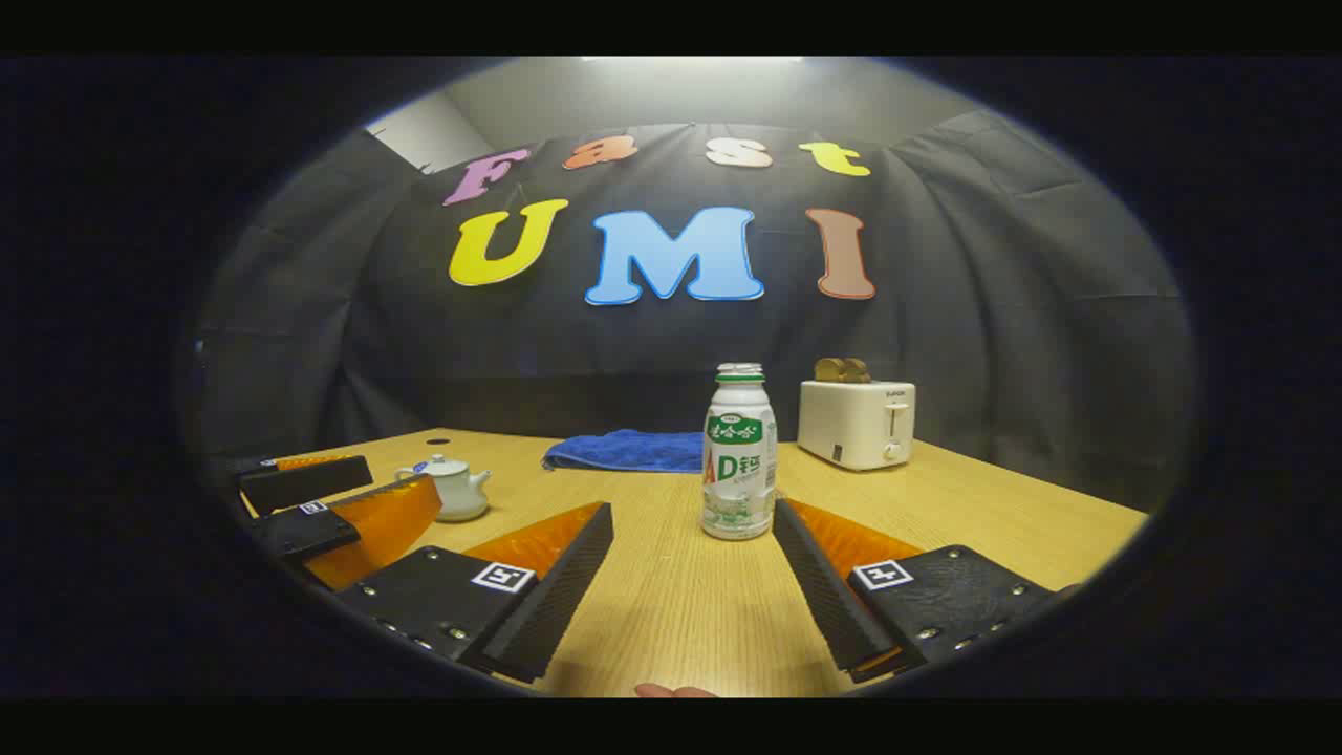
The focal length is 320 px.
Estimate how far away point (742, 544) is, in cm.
25.4
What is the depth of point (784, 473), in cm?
45.2
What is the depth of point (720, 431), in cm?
25.9
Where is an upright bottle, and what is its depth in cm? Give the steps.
Location: (739, 456)
Edges: (702, 450), (777, 452)
Size in the image = sqrt((777 - 702)^2 + (452 - 450)^2) = 75 px
True size ≈ 6.5 cm
Distance = focal length * true size / size in the image = 320 * 6.5 / 75 = 27.7 cm
